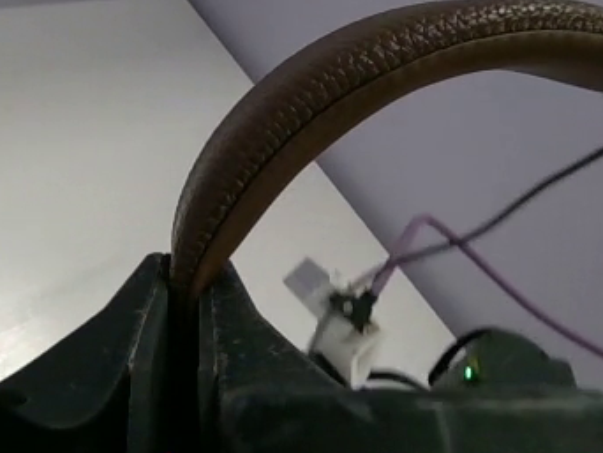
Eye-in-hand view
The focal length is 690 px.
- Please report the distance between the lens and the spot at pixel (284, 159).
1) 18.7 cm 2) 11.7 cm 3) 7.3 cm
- 2) 11.7 cm
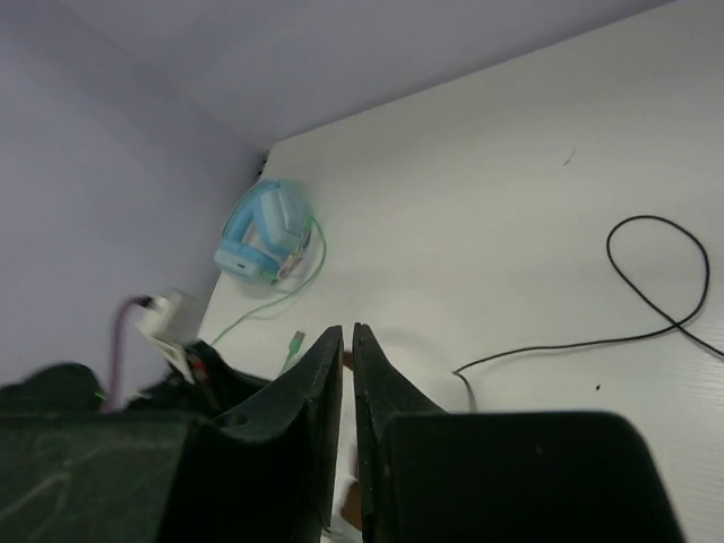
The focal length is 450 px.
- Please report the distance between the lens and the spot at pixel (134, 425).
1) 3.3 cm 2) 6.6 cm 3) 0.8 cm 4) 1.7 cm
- 1) 3.3 cm
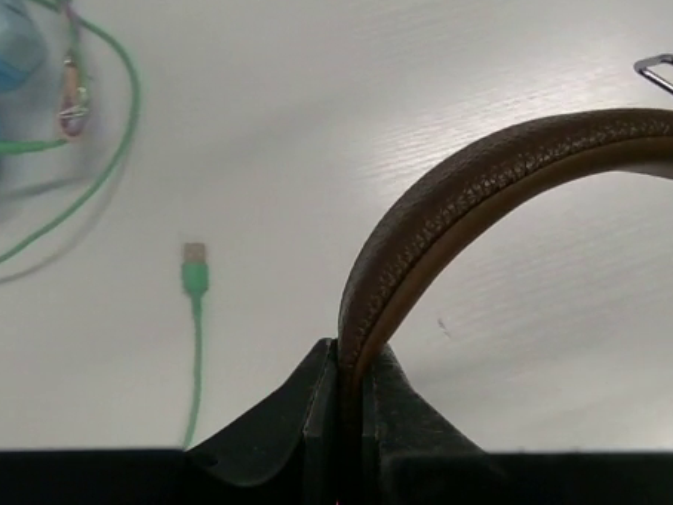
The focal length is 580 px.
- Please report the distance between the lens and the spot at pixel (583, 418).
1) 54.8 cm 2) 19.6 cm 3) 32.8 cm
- 3) 32.8 cm
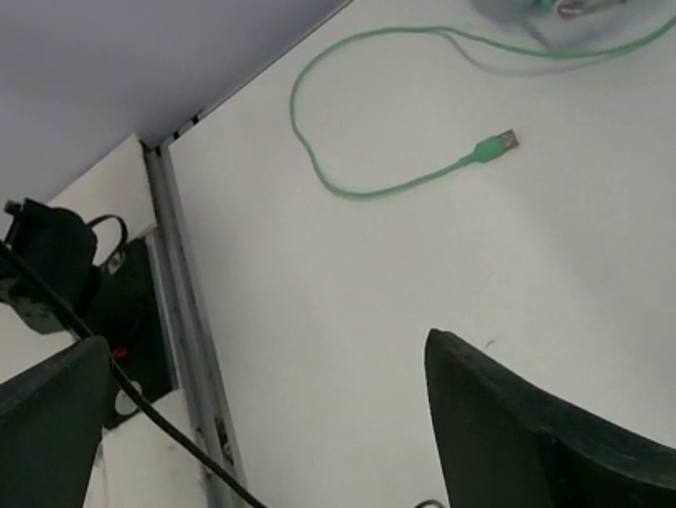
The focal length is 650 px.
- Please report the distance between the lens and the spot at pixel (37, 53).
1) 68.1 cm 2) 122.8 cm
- 1) 68.1 cm
